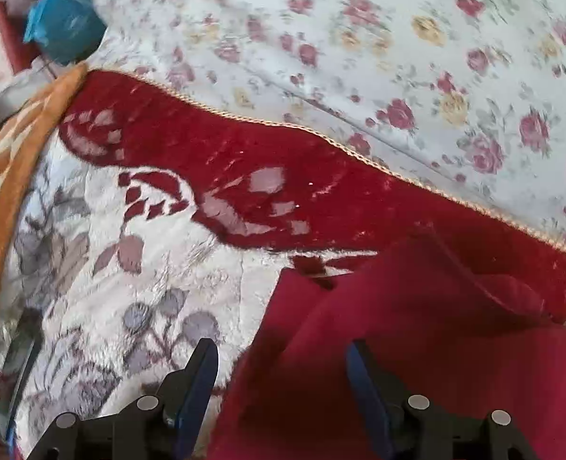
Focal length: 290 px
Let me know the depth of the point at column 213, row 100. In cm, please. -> 32.4
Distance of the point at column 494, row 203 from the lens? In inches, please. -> 7.6
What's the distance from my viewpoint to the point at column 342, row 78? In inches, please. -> 8.8
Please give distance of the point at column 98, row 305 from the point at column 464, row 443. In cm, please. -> 26.1
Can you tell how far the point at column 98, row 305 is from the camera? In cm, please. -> 20.8
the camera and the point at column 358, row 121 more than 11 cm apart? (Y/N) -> Y.
